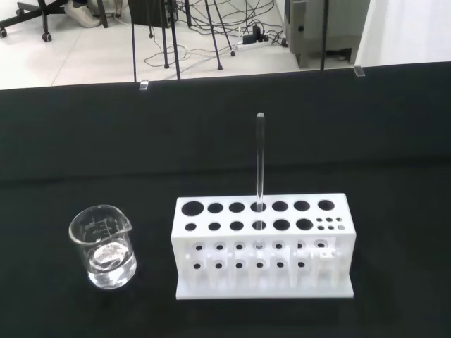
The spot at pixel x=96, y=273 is 1.3in above the table.
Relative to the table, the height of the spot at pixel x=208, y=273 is 1.4in.
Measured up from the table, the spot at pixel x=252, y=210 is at 3.4in.
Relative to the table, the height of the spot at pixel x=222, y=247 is 2.5in.
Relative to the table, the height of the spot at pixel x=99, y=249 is 3.0in.
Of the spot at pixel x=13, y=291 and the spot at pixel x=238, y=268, the spot at pixel x=13, y=291 is lower.
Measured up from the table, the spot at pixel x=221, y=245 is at 2.5in.
